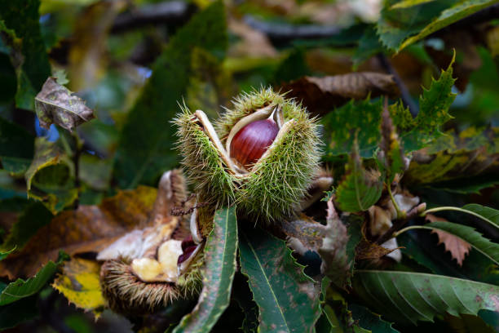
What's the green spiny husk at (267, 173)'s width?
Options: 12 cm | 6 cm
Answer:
6 cm
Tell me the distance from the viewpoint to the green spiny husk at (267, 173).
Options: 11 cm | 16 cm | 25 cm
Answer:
25 cm
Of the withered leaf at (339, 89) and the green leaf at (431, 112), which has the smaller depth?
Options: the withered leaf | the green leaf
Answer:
the green leaf
